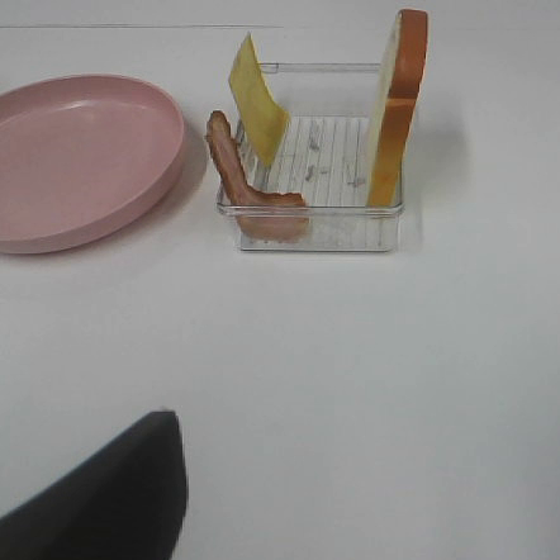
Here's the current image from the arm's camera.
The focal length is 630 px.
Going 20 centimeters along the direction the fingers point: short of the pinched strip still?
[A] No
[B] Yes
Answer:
[B] Yes
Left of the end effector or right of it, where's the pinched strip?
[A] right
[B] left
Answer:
[B] left
